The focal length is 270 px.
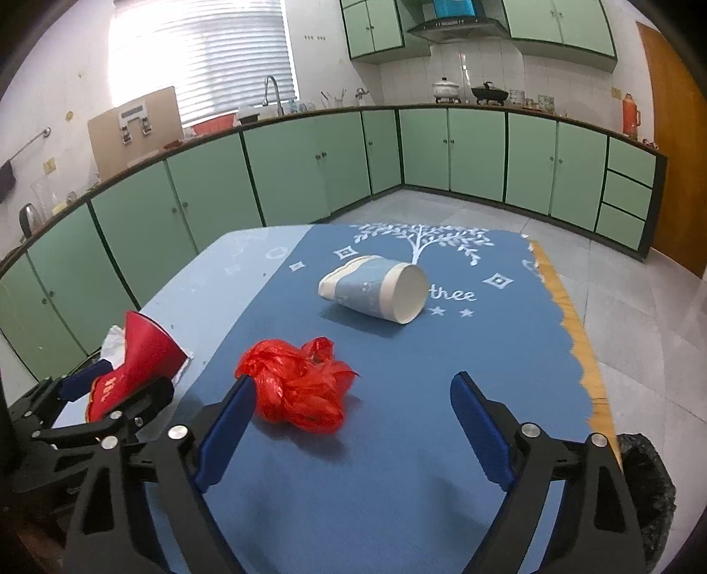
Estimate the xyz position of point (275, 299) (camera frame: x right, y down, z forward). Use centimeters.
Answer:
(-8.6, -0.2, 28.8)

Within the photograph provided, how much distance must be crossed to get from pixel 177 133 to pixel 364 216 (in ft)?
4.461

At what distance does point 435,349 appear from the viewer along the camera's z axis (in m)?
0.206

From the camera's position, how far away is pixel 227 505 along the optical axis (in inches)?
4.75

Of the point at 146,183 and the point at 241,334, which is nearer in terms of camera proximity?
the point at 241,334

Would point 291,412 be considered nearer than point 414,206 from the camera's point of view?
Yes

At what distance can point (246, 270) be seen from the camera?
1.151 feet

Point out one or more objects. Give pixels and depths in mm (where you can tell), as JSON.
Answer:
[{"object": "black trash bag", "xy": [645, 486]}, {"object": "crumpled red plastic bag", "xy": [296, 384], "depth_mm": 150}]

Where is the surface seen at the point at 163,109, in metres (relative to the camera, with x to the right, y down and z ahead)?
(-1.047, -1.053, 0.922)

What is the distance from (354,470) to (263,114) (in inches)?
77.51

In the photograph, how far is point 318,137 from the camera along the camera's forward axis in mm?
1483

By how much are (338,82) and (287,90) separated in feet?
1.805

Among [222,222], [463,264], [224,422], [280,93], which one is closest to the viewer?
[224,422]

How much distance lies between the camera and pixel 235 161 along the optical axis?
121.0cm

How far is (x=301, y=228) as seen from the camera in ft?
1.412

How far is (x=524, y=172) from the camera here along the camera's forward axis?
144.0 cm

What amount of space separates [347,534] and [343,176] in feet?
6.367

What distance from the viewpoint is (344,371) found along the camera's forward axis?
0.505 feet
